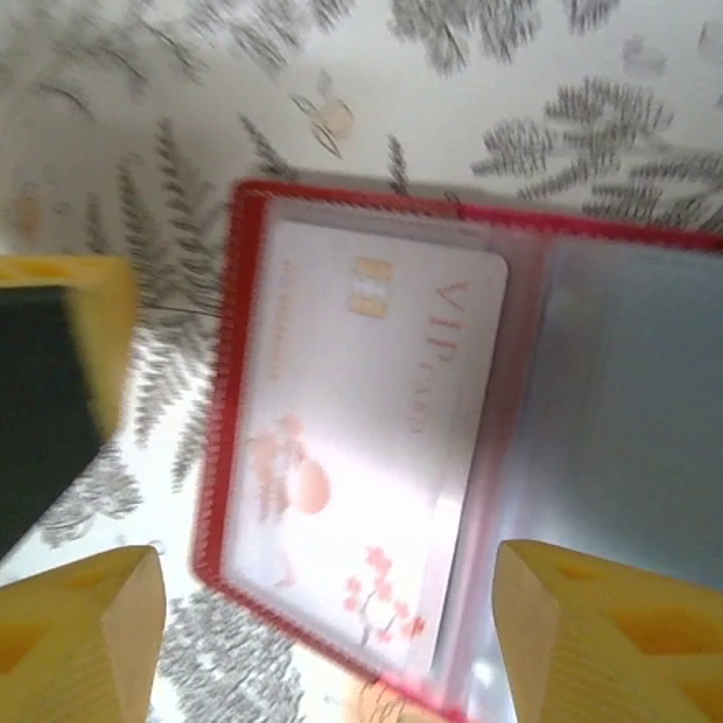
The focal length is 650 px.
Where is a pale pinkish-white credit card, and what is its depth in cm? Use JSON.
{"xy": [373, 326], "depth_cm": 13.9}
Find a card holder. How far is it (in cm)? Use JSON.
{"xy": [639, 343], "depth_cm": 10.9}
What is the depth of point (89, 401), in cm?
12.3
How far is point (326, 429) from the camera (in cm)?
14.8
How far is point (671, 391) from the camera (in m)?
0.107
